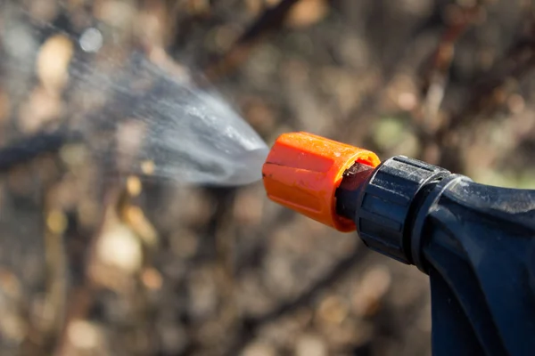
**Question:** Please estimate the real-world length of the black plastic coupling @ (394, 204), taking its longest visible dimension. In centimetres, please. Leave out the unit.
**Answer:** 2.1

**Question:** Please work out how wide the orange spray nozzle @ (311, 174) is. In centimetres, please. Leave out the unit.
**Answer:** 1.8

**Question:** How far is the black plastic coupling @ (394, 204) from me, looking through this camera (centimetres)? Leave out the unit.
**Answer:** 20.8

